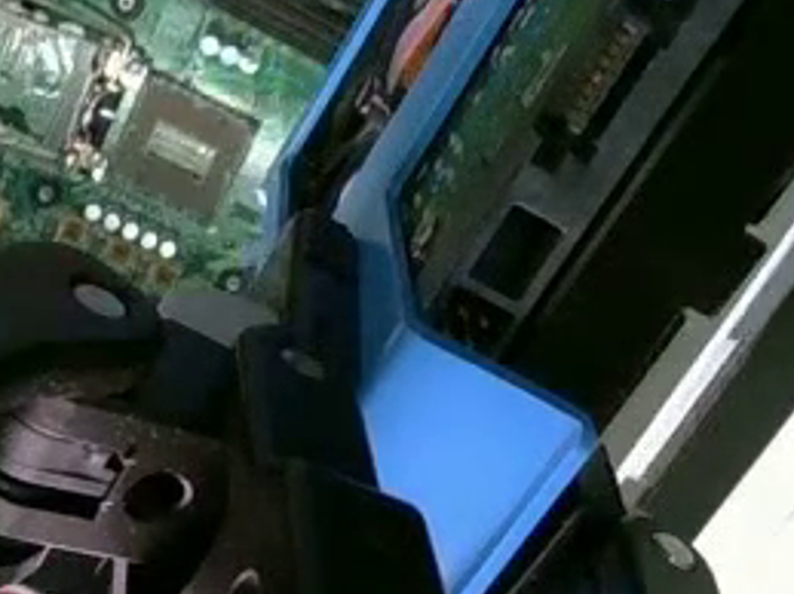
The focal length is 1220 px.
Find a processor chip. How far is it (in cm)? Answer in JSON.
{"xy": [185, 145], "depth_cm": 42.8}
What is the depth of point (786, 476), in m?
0.511
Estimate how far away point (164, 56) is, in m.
0.415
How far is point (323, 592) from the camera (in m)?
0.085
